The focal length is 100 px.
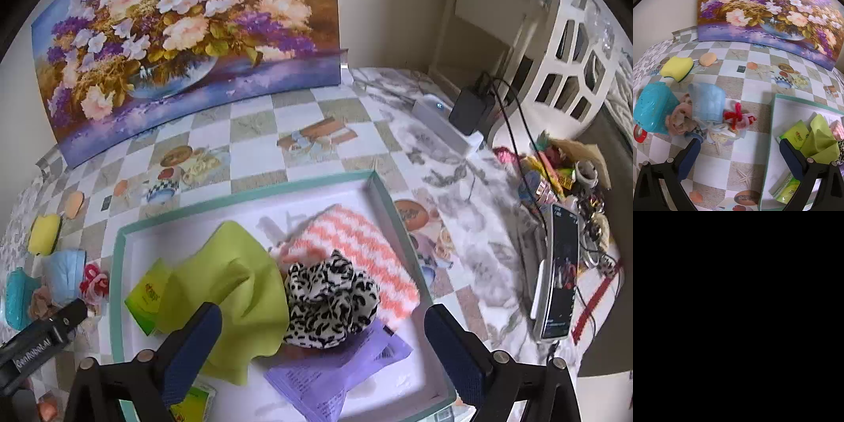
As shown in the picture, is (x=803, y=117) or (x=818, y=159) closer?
(x=818, y=159)

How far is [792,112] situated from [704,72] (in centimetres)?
23.5

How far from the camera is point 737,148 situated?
0.169 meters

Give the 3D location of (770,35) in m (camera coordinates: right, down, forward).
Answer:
(0.108, -0.244, 0.271)

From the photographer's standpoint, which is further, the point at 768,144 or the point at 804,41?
the point at 804,41

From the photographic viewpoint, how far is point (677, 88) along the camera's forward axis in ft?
0.732

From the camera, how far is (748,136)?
0.587 feet

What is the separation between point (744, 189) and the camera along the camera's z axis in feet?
0.441

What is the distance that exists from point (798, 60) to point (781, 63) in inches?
3.44

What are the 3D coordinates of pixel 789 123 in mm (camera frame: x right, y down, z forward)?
(108, 37, 187)

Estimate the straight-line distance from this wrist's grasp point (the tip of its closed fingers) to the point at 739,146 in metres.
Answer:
0.053

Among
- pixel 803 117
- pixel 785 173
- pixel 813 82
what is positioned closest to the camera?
pixel 785 173

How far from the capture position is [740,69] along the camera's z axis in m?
0.247

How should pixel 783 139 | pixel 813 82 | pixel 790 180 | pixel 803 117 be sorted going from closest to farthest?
pixel 783 139 < pixel 790 180 < pixel 803 117 < pixel 813 82

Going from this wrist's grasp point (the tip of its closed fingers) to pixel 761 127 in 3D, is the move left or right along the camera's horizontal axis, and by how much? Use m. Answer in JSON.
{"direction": "right", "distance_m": 0.044}

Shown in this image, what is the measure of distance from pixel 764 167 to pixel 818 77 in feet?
1.078

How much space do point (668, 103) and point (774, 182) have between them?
23.2 centimetres

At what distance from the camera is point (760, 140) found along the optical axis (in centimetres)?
17.5

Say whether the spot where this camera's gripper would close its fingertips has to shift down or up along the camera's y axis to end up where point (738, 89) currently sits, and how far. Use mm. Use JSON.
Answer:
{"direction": "up", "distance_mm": 79}

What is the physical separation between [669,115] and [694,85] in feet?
0.217

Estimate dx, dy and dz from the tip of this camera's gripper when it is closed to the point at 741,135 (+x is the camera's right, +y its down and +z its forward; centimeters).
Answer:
(0.4, 1.2, 5.1)

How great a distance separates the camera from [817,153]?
0.439ft

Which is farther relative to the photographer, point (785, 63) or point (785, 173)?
point (785, 63)

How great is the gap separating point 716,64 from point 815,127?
0.302m

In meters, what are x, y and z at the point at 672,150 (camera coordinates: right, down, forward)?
(-0.140, 0.092, 0.159)

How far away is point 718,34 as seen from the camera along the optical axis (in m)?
0.292

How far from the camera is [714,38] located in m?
0.307
